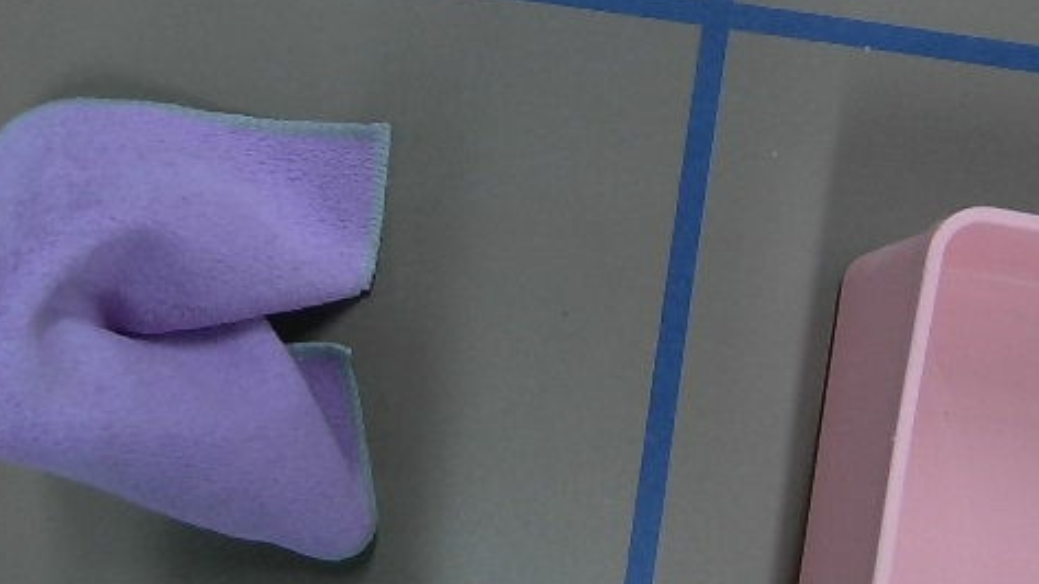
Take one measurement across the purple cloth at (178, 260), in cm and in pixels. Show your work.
Real size ≈ 14.0 cm
Opposite edges: (168, 515), (184, 109)
Size in the image = √((184 − 168)² + (515 − 109)²) = 406 px
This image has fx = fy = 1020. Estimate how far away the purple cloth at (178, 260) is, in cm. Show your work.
Depth = focal length × real size / size in the image = 1020 × 14.0 / 406 = 35.2 cm
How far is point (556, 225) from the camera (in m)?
0.377
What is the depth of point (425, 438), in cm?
37.4
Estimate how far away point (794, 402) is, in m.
0.375
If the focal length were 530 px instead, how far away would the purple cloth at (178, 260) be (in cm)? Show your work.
Depth = focal length × real size / size in the image = 530 × 14.0 / 406 = 18.3 cm
